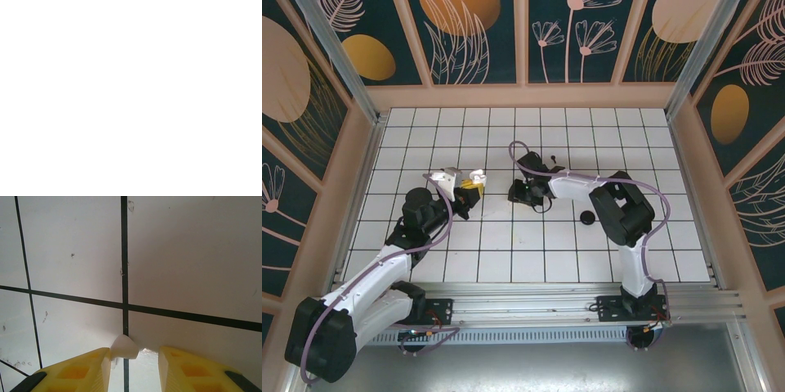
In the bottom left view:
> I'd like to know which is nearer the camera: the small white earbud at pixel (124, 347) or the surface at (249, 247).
The surface at (249, 247)
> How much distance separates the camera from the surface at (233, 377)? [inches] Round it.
2 inches
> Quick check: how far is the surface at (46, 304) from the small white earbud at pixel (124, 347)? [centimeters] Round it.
8 centimeters
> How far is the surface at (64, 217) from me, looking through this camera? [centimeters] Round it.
11 centimeters
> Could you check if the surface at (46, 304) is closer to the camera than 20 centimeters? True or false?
True
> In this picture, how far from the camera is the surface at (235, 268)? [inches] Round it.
3 inches
